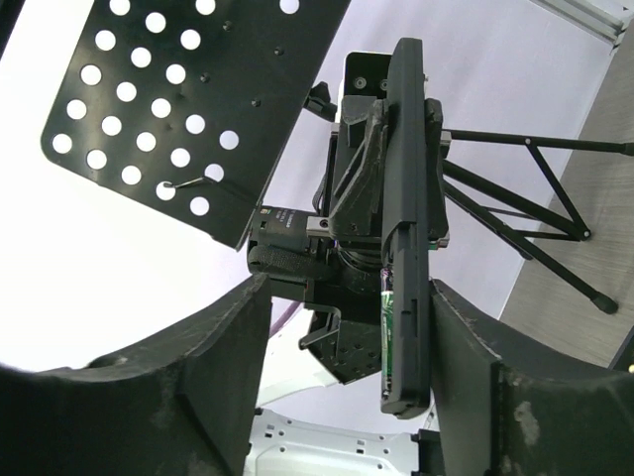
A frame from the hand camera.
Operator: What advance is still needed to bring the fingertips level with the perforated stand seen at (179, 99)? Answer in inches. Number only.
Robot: 13.9
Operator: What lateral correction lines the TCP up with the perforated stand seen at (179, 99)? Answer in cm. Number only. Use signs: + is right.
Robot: -19.9
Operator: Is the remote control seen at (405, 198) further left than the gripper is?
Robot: no
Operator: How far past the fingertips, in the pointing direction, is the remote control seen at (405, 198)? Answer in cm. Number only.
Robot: 1.9
